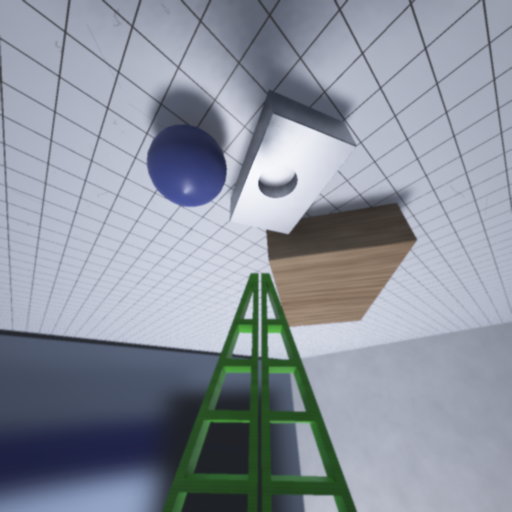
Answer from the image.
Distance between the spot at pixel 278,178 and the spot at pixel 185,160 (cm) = 6.1
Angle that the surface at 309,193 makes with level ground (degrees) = 0
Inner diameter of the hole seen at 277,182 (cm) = 2.4
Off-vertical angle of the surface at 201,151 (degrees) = 25
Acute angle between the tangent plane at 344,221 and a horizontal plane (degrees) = 90
